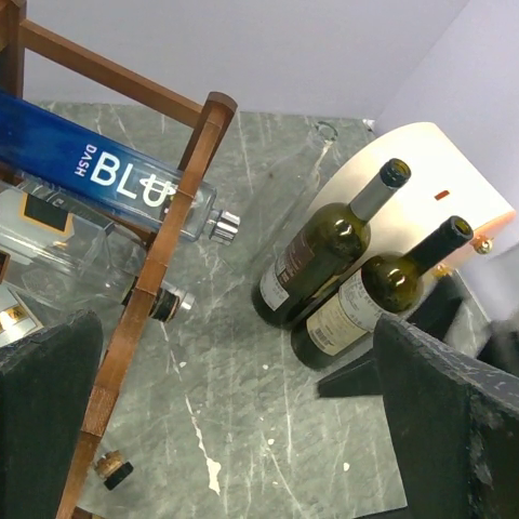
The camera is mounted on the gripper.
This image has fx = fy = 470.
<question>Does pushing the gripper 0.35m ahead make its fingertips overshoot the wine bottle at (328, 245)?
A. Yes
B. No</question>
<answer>A. Yes</answer>
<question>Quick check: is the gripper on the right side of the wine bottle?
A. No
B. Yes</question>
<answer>A. No</answer>
